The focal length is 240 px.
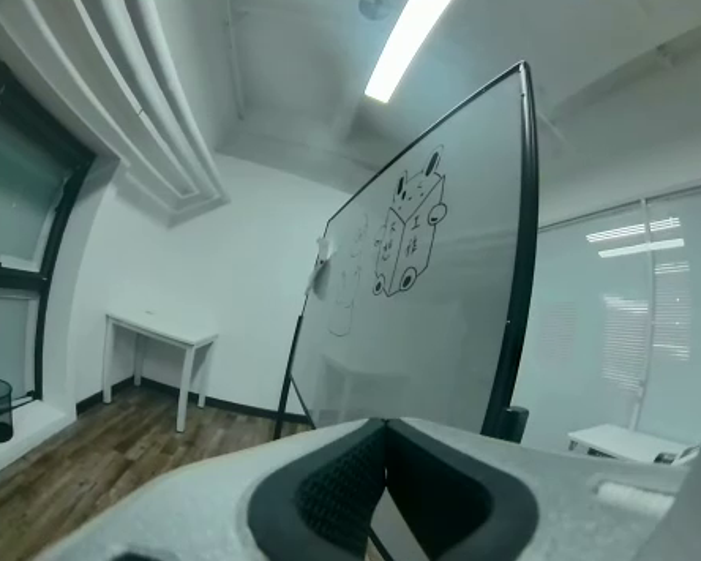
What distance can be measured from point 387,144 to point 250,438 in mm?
3554

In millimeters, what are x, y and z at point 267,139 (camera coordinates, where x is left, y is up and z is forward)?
(985, 1633, 2588)

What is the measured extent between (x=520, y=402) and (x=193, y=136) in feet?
10.162

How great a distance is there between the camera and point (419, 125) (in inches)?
97.89

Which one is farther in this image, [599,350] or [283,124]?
[283,124]

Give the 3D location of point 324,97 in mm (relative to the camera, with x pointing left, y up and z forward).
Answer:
(336, 2025, 2354)

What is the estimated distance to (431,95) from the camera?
2036 millimetres

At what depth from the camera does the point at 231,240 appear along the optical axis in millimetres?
2336

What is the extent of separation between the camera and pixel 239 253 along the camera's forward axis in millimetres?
2338

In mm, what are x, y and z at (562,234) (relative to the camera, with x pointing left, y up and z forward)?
(-1813, 450, 1593)

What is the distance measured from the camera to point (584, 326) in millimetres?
1227

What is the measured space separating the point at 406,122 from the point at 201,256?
264.4 centimetres

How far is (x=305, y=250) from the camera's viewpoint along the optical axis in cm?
247.1

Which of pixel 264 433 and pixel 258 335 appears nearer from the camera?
pixel 264 433

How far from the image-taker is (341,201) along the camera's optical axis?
261.7cm

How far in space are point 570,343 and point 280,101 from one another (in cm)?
375.8

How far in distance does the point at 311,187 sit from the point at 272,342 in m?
1.677

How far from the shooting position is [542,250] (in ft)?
5.759

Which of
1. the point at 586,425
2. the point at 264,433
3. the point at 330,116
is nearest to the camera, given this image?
the point at 586,425

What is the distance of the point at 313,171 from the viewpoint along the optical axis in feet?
8.679

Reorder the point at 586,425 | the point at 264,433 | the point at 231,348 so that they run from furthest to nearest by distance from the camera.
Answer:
1. the point at 231,348
2. the point at 264,433
3. the point at 586,425

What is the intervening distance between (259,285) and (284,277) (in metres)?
0.260

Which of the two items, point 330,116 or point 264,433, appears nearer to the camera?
point 264,433
